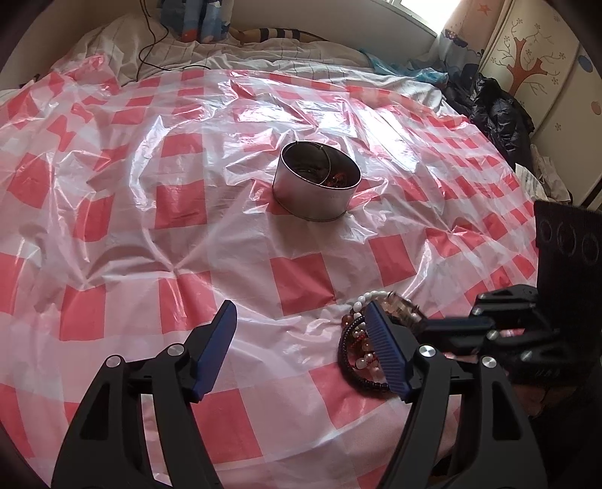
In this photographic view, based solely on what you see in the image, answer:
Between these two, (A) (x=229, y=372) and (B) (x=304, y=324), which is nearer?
(A) (x=229, y=372)

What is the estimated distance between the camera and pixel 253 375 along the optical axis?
0.497 ft

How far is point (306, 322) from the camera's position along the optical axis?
0.648 ft

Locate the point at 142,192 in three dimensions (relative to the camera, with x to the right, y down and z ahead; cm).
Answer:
(-17.2, -5.8, 20.8)

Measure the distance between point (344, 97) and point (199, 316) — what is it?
0.598m

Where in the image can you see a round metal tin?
(318, 184)

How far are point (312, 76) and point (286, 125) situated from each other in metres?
0.366

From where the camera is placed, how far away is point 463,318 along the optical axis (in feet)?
0.389

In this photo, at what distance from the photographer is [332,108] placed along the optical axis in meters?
0.460

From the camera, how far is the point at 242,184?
0.841ft

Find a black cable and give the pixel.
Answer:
[148, 48]

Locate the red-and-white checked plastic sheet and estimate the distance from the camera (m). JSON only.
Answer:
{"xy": [151, 233], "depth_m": 0.197}

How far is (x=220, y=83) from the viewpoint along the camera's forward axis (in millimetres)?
404

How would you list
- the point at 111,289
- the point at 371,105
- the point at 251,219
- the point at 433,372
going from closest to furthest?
the point at 433,372 < the point at 111,289 < the point at 251,219 < the point at 371,105

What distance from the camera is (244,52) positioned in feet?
1.870

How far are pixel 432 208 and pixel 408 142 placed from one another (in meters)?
0.228

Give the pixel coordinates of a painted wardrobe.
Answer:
[538, 68]

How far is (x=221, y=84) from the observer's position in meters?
0.403

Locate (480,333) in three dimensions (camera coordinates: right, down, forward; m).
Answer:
(0.112, 0.055, 0.103)

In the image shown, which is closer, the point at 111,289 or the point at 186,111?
the point at 111,289

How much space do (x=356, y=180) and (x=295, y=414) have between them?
9.86 inches
